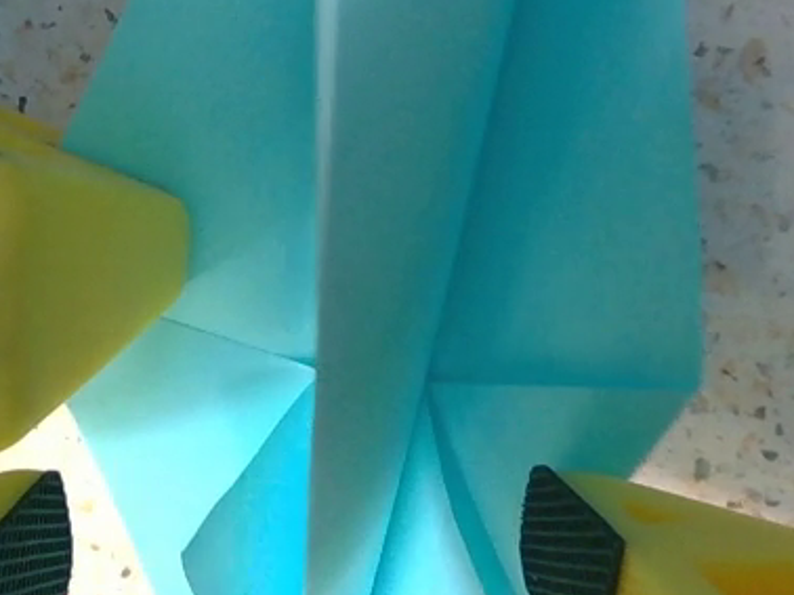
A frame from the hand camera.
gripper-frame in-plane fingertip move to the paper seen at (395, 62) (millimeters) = right 13 / up 42
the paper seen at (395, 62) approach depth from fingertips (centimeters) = 3.5
